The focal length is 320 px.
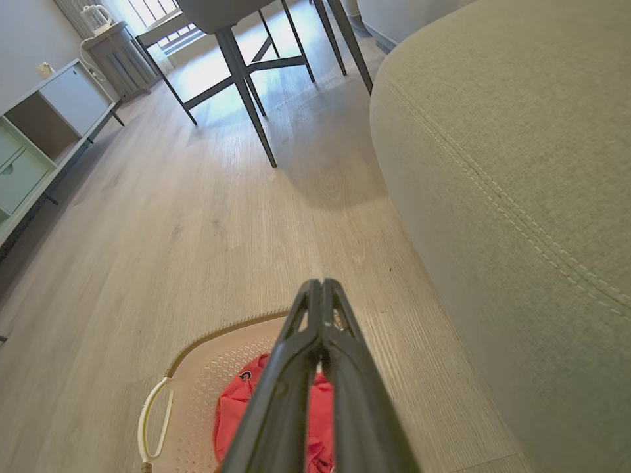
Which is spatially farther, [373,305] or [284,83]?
[284,83]

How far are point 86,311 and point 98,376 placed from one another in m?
0.307

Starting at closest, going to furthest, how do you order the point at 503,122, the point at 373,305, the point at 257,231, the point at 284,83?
1. the point at 503,122
2. the point at 373,305
3. the point at 257,231
4. the point at 284,83

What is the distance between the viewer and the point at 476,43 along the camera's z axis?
32.7cm

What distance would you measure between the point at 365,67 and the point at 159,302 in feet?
3.018

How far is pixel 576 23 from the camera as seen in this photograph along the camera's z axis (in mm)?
266

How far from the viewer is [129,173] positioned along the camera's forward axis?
5.578 ft

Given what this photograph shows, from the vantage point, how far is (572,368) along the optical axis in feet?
0.647

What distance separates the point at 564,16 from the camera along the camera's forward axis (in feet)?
0.917

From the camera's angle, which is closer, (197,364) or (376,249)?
(197,364)

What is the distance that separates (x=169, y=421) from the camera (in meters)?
0.456

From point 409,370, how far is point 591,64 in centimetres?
42.9

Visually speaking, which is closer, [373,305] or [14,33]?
[373,305]

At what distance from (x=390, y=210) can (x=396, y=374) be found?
1.192 ft

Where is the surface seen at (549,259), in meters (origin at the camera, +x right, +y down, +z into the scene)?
(0.150, 0.015, 0.204)

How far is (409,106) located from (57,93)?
7.952ft

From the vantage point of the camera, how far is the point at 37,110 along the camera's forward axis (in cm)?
185.2

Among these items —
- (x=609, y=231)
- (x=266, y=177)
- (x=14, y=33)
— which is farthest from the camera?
(x=14, y=33)

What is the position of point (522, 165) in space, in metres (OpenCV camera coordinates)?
(0.150, -0.052, 0.231)

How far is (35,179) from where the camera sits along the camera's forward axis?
5.364ft

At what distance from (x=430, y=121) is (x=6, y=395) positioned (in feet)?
4.210

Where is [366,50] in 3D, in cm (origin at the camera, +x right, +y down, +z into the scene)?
(23.6, -86.2, 147.7)

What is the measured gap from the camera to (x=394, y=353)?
1.708 feet
